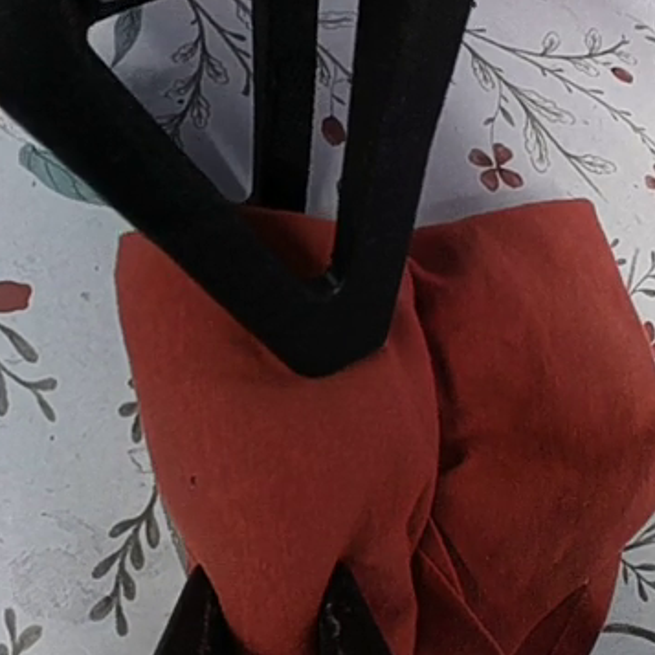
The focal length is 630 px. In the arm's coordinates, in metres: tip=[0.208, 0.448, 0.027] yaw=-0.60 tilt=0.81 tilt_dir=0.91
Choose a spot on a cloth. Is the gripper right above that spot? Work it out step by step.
Cloth: at (481, 494)
Where the gripper would land: (263, 576)
Gap right in the picture ≈ 0.043 m
Gap up in the picture ≈ 0.014 m
Picture right, in the arm's axes = (cos(yaw), sin(yaw)) = (cos(-0.60), sin(-0.60)) = (0.825, -0.565)
Picture up, in the arm's axes = (-sin(yaw), cos(yaw)) = (0.565, 0.825)
Move = gap right × picture right + gap up × picture up = 0.043 × (0.825, -0.565) + 0.014 × (0.565, 0.825) = (0.043, -0.013) m
Target = tip + move = (0.208, 0.448) + (0.043, -0.013) = (0.251, 0.435) m
Length of the move = √(0.043² + (-0.013)²) = 0.045 m
Lined up (within 0.02 m)? 0.045 ≥ 0.02, so no
